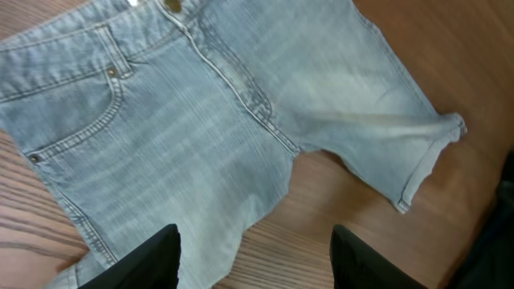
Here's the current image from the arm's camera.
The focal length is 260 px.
Query: If the camera turned toward the pocket and badly overshot, from which edge of the view would the pocket leave, left or right?
Result: right
Query: Suppose a half-photo thumbnail must exclude the pocket. Which half, left or right, should it show?
Result: right
